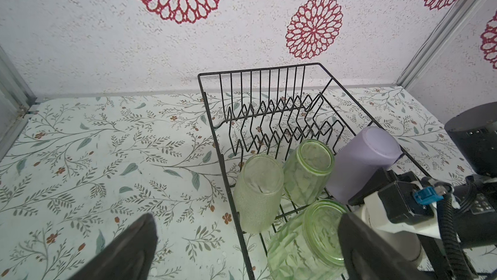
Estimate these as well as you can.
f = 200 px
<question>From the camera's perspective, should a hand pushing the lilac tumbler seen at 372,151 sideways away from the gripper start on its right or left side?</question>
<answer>left</answer>
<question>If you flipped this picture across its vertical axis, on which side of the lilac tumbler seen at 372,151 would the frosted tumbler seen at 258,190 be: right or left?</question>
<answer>right</answer>
